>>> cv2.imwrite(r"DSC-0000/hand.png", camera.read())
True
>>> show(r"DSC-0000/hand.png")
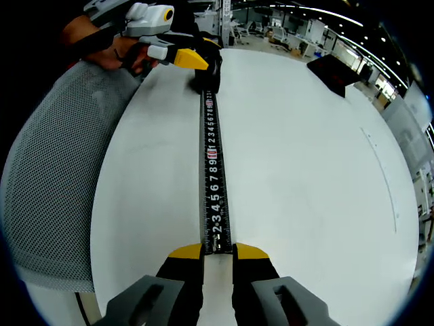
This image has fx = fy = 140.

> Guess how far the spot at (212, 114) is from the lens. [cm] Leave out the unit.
19.3
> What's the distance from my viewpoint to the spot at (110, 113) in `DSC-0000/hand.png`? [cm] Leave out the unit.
21.6
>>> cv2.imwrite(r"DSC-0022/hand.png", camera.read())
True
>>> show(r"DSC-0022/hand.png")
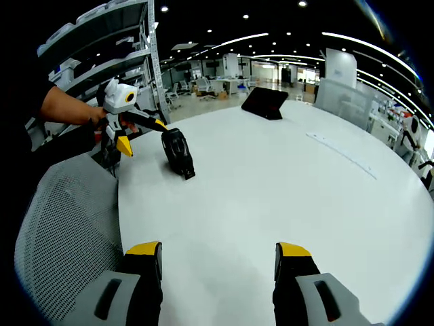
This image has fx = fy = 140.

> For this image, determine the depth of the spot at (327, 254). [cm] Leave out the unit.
13.6
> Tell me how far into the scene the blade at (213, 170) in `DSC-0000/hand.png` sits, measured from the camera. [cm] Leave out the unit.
15.1
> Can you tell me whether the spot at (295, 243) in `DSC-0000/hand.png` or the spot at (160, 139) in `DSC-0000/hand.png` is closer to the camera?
spot at (295, 243) in `DSC-0000/hand.png`
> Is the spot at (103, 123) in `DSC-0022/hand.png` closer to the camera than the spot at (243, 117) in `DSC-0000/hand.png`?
nope
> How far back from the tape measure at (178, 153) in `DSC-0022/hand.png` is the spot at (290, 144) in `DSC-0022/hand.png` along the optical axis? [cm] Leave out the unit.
7.0
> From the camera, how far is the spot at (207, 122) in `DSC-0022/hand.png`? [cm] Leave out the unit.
54.5
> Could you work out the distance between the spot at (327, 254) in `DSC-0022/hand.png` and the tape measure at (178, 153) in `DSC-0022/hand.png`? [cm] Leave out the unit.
32.4
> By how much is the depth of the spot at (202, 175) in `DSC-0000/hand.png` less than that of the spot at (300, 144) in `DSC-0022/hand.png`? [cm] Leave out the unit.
20.6
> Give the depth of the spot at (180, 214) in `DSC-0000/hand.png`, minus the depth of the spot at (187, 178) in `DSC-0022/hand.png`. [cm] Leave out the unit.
-15.3
